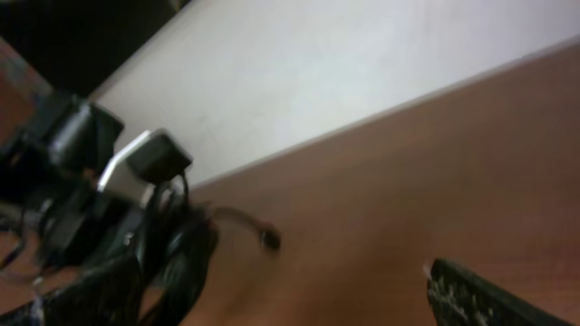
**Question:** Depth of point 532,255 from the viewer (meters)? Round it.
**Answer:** 0.25

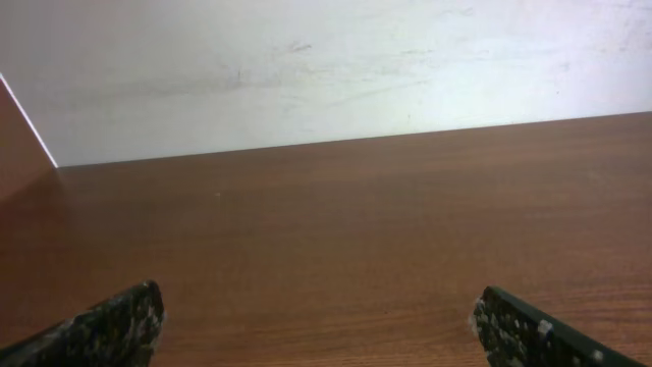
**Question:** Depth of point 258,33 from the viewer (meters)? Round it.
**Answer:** 0.53

